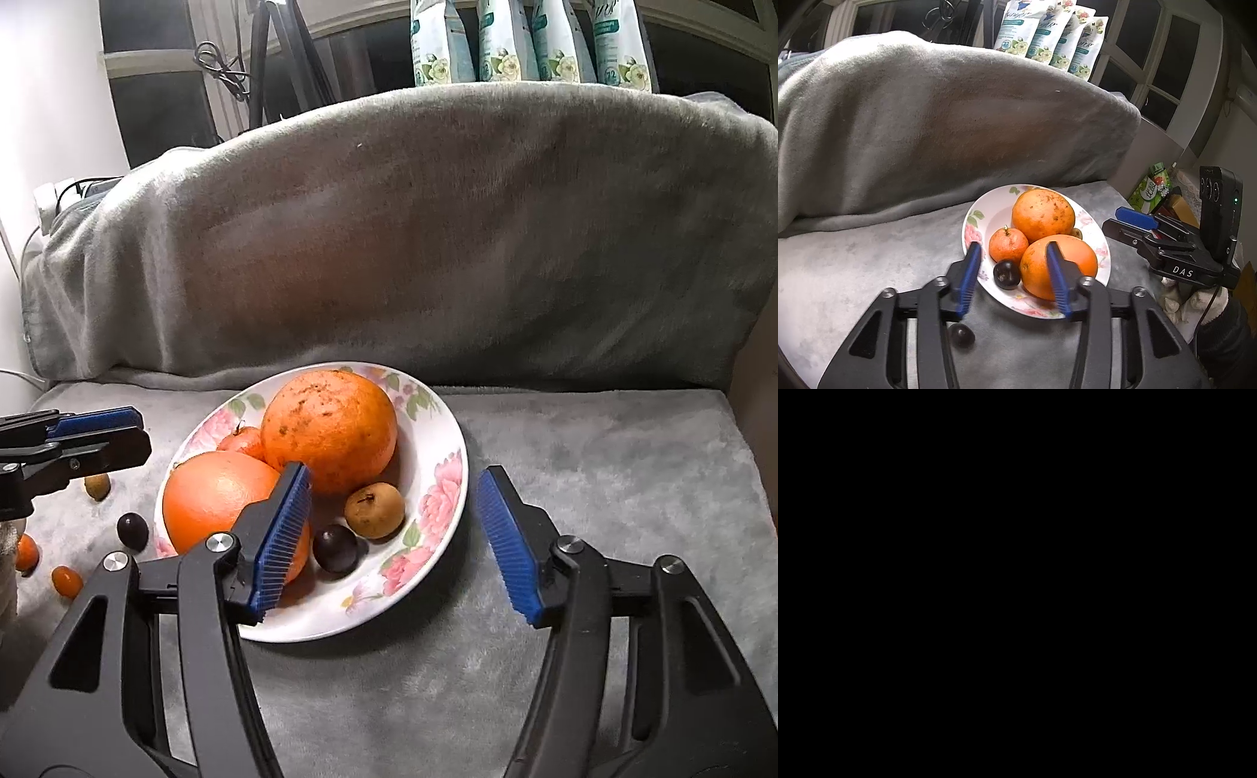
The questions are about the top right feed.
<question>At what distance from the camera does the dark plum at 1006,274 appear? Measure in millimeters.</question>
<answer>149 mm.</answer>
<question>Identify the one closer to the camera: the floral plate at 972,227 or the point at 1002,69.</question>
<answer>The point at 1002,69.</answer>
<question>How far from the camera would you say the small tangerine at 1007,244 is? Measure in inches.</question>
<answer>6.8 in.</answer>
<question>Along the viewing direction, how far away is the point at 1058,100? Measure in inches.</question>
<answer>8.0 in.</answer>
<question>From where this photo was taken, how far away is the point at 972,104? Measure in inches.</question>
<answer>6.3 in.</answer>
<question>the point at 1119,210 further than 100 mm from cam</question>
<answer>Yes.</answer>
